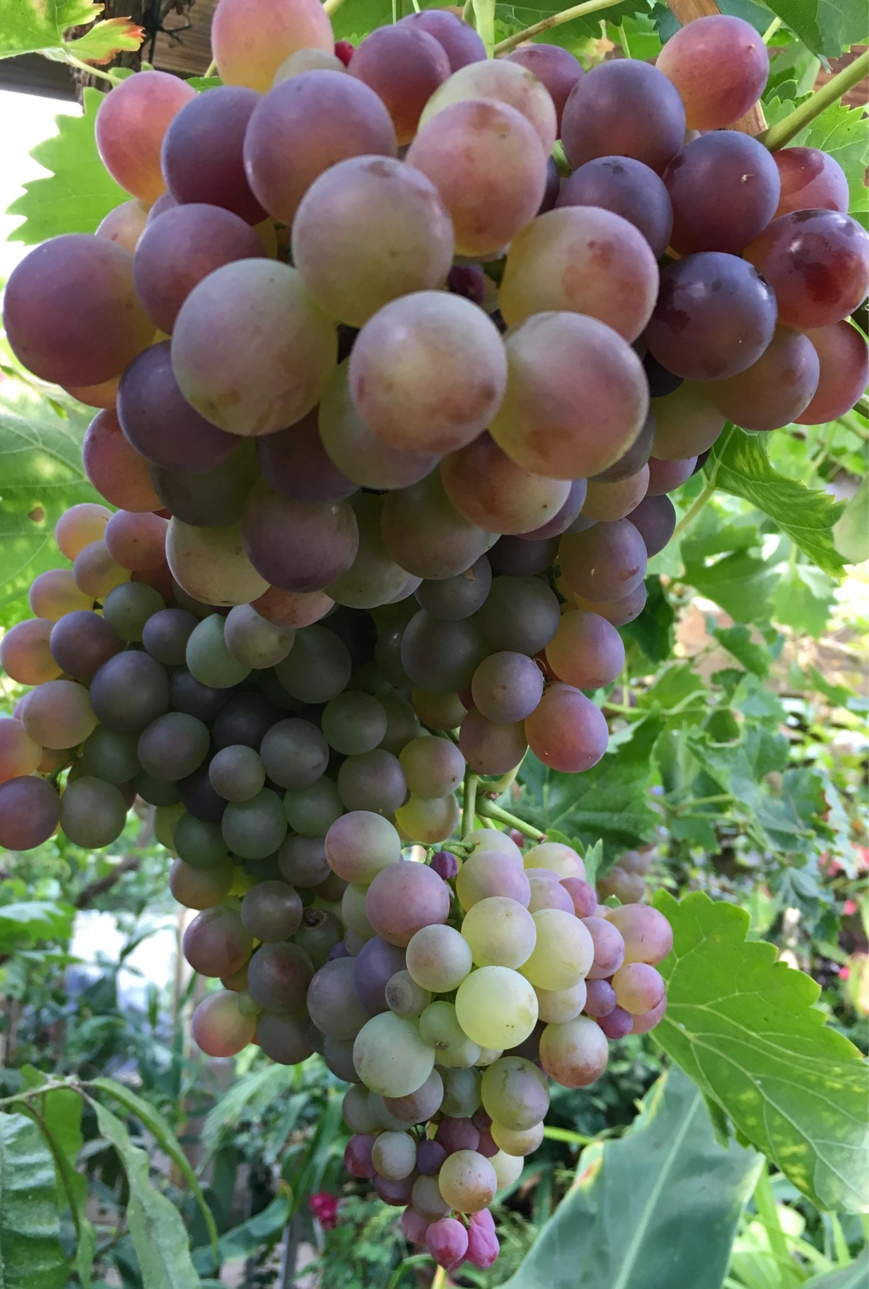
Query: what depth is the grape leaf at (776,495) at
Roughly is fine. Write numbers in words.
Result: Twenty-four centimetres
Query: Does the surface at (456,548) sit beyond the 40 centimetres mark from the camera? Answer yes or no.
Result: No
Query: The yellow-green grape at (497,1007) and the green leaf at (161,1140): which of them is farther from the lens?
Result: The green leaf
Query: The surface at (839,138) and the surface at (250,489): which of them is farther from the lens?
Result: The surface at (839,138)
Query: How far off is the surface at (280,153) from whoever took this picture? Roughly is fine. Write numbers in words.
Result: Fifteen centimetres
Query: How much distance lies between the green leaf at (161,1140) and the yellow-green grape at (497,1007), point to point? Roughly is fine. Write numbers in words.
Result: Twenty-seven centimetres
